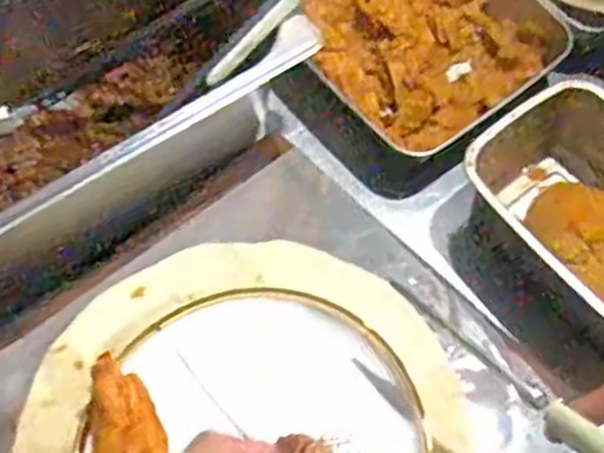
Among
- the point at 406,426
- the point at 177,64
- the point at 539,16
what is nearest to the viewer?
the point at 406,426

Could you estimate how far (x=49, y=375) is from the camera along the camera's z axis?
0.533 metres

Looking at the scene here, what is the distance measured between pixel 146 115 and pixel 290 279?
0.587ft

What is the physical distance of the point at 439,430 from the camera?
0.511 metres

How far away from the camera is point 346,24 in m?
0.676

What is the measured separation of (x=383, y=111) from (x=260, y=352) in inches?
9.21

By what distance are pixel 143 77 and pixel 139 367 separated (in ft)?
0.721

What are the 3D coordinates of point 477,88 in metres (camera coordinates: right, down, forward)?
(0.146, -0.115, 0.668)

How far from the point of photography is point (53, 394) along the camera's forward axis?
53.1 centimetres

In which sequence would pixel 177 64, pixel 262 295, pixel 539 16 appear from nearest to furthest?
pixel 262 295 → pixel 177 64 → pixel 539 16

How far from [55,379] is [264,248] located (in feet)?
0.507

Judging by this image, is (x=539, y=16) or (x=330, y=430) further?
(x=539, y=16)

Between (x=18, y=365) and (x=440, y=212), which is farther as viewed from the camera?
(x=440, y=212)

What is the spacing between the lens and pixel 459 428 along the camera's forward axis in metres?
0.508

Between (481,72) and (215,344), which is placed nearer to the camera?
(215,344)

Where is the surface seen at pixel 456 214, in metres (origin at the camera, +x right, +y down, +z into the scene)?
(0.119, -0.009, 0.620)

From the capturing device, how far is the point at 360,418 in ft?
1.646

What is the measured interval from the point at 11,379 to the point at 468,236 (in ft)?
1.097

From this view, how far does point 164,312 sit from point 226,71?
0.162 meters

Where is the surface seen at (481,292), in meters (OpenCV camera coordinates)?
(0.135, 0.050, 0.611)

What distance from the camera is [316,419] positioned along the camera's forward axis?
50.7 cm

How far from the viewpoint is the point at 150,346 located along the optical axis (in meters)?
0.532

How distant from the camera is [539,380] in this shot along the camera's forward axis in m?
0.525
